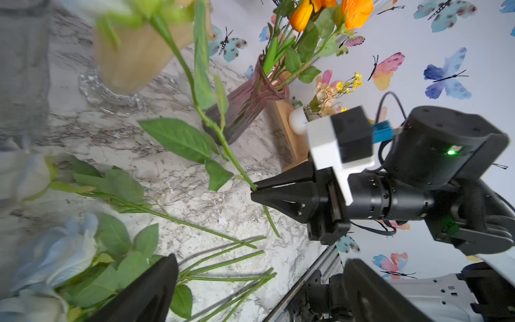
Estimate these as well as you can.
<question>For someone standing across from the camera and looking straight back at it, is the broad green leaf at column 181, row 304 to the left or right of the tulip at column 299, row 19?</question>
<answer>right</answer>
<question>If I exchange the positions of the broad green leaf at column 181, row 304 and the tulip at column 299, row 19, which way does the tulip at column 299, row 19 travel in this photo, left or right?</question>
<answer>left</answer>
<question>Scanning the photo from top to bottom, do you reach the broad green leaf at column 181, row 304 after the purple vase at column 251, row 97?</question>
<answer>yes</answer>
